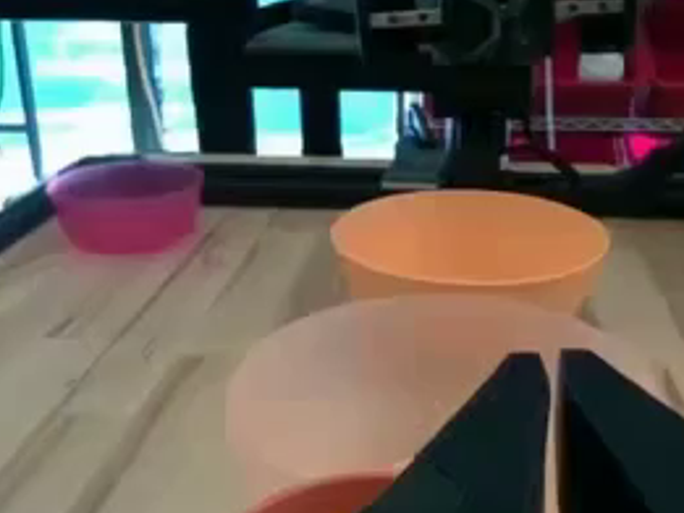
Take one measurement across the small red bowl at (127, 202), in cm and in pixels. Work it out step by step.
Actual size ≈ 10.4 cm
Opposite edges: (56, 208), (197, 208)
Size in pixels = 197 - 56 = 141 px
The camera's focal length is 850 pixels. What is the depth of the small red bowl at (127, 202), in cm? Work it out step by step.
Depth = focal length × actual size / size in pixels = 850 × 10.4 / 141 = 62.7 cm
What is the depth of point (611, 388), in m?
0.091
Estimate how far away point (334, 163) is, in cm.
85.6
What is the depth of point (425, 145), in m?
0.873
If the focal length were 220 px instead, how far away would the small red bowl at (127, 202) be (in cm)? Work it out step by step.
Depth = focal length × actual size / size in pixels = 220 × 10.4 / 141 = 16.2 cm
